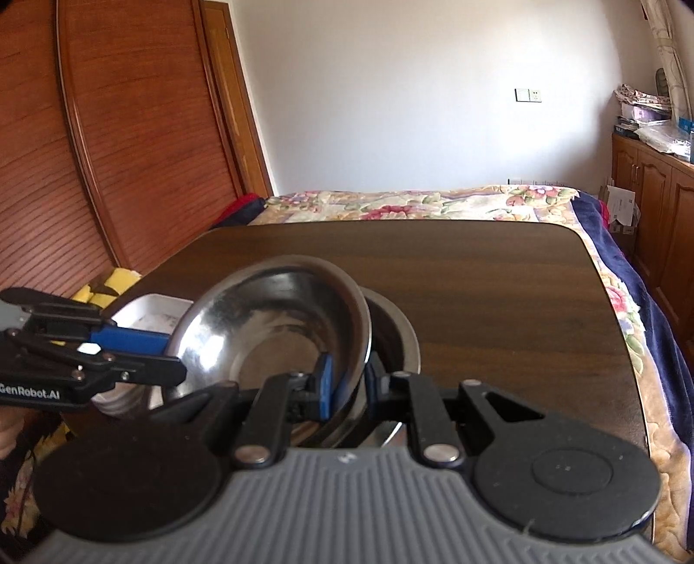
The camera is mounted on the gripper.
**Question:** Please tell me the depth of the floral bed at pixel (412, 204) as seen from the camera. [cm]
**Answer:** 127.7 centimeters

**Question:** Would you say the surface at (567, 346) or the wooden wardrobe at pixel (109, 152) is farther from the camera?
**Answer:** the wooden wardrobe at pixel (109, 152)

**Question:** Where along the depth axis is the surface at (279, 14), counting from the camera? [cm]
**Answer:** 164.8 centimeters

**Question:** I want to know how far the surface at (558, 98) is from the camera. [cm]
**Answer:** 140.0 centimeters

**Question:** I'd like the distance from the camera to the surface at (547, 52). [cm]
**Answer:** 126.0 centimeters

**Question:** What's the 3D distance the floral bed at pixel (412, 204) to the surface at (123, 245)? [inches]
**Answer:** 43.8 inches

